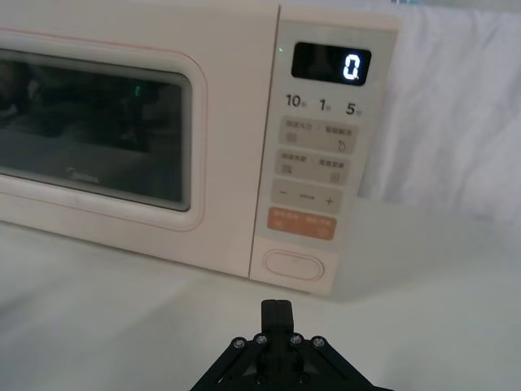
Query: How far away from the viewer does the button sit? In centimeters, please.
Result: 29.9 cm
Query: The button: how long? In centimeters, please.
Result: 5.7 cm
